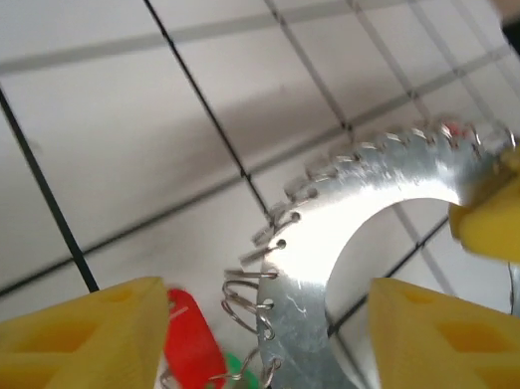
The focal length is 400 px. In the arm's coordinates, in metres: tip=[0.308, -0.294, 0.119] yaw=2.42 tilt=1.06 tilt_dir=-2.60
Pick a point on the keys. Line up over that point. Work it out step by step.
Keys: at (189, 349)
Where the gripper would land: (150, 332)
Offset right in the image ~ 0.018 m
Offset up in the image ~ -0.007 m
Image right, in the arm's axes = (cos(yaw), sin(yaw)) = (cos(2.42), sin(2.42)) = (-0.751, 0.661)
Image up, in the arm's axes = (-sin(yaw), cos(yaw)) = (-0.661, -0.751)
Move = offset right * image right + offset up * image up = 0.018 * (-0.751, 0.661) + (-0.007) * (-0.661, -0.751) = (-0.009, 0.017) m
New position = tip + move = (0.308, -0.294) + (-0.009, 0.017) = (0.299, -0.277) m
Distance to move = sqrt((-0.009)**2 + 0.017**2) = 0.019 m
Already lined up (within 0.02 m)? 0.019 < 0.02, so yes
